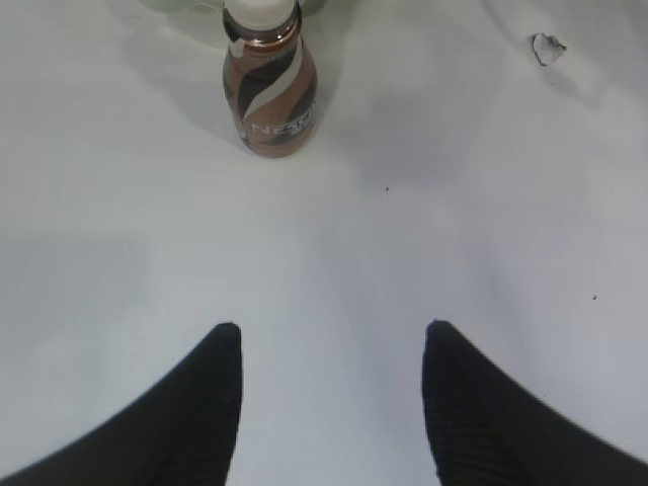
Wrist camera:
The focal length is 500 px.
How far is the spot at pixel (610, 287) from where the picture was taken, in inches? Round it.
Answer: ~14in
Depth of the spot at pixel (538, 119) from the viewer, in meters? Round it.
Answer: ~0.39m
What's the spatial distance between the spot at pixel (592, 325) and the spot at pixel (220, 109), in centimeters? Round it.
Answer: ~31cm
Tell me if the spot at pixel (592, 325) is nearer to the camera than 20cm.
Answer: no
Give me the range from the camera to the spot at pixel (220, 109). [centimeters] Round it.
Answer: ~37cm
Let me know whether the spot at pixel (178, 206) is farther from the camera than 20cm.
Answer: yes
